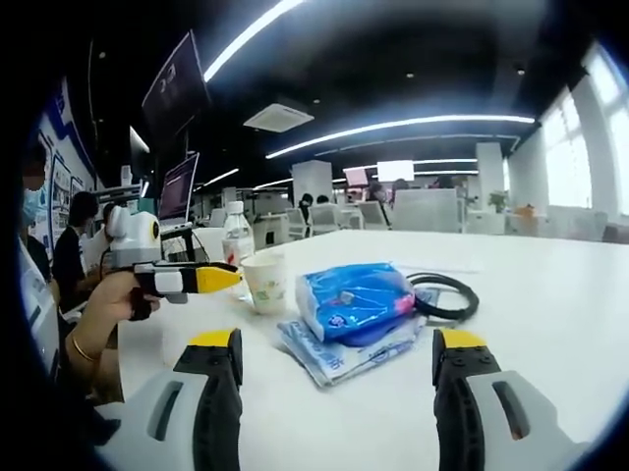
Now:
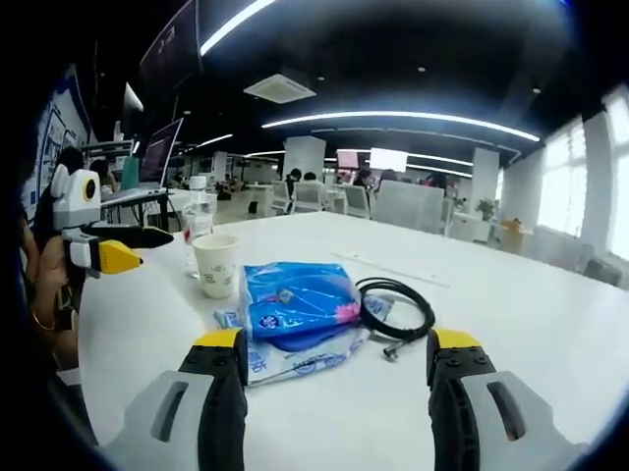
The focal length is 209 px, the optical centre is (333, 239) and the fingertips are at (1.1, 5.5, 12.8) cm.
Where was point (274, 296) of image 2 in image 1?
[336, 299]
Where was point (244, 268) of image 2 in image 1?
[304, 277]
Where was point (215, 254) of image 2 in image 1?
[268, 270]
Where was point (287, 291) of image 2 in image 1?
[347, 293]
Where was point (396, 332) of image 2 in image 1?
[450, 313]
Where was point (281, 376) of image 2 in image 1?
[360, 368]
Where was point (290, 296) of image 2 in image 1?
[350, 297]
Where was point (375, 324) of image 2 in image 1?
[431, 310]
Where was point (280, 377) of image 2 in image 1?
[359, 369]
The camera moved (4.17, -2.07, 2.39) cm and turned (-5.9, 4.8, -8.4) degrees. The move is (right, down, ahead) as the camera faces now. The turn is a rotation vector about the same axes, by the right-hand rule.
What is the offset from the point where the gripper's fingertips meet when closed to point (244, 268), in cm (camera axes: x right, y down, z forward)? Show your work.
In image 1: (304, 277)
Lens distortion: too large to triangulate
Estimated depth ≈ 22.0 cm
Right of the camera ≈ -10.2 cm
Down from the camera ≈ 3.2 cm
Offset = (right, down, depth) − fingertips = (-10.2, 3.2, 22.0) − (1.1, 5.5, 12.8) = (-11.3, -2.3, 9.2) cm
Between the fingers? no
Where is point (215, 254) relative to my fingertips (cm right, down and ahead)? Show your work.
In image 1: (268, 270)
Lens distortion: too large to triangulate
Estimated depth ≈ 24.8 cm
Right of the camera ≈ -15.9 cm
Down from the camera ≈ 2.0 cm
Offset = (right, down, depth) − fingertips = (-15.9, 2.0, 24.8) − (1.1, 5.5, 12.8) = (-17.0, -3.5, 12.0) cm
Between the fingers? no
